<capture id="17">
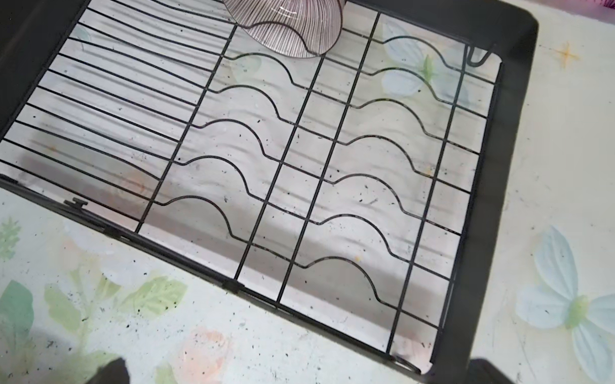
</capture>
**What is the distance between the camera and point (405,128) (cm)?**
31.8

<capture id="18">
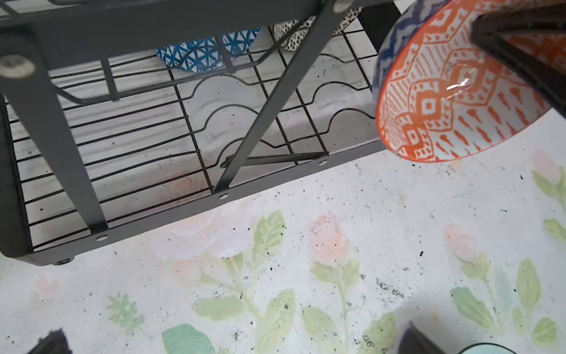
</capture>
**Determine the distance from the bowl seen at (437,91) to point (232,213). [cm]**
19.6

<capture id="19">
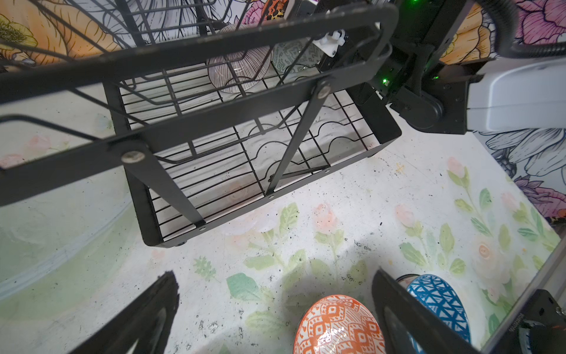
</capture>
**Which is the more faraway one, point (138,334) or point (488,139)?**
point (488,139)

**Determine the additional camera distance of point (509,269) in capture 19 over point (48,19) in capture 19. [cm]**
5.4

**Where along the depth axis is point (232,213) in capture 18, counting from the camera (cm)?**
32.4

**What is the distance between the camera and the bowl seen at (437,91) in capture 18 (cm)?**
24.7

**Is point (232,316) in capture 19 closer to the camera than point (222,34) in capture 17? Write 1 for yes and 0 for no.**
1

